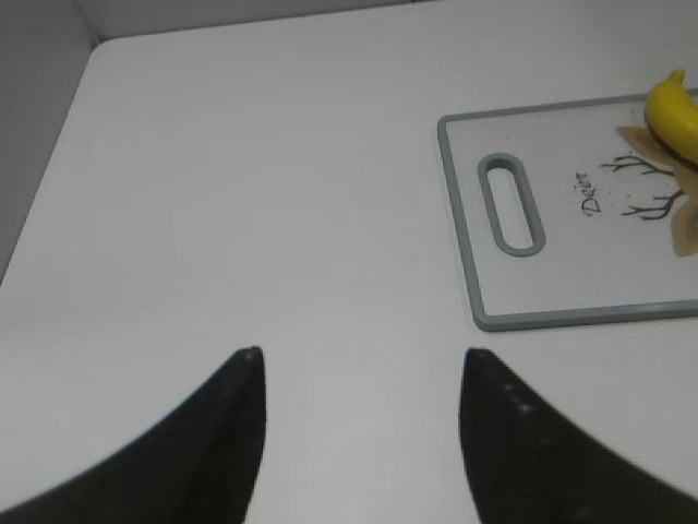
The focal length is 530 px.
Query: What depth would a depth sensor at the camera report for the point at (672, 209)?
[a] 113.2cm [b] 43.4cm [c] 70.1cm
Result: [b] 43.4cm
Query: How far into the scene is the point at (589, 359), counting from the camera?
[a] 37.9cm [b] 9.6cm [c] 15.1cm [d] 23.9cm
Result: [a] 37.9cm
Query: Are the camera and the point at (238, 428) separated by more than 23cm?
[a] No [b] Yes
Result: [a] No
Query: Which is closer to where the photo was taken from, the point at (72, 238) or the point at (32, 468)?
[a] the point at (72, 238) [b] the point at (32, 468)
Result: [b] the point at (32, 468)
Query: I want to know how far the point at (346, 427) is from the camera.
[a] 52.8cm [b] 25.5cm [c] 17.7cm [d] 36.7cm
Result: [d] 36.7cm
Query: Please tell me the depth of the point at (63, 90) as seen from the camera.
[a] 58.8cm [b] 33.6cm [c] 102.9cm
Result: [a] 58.8cm
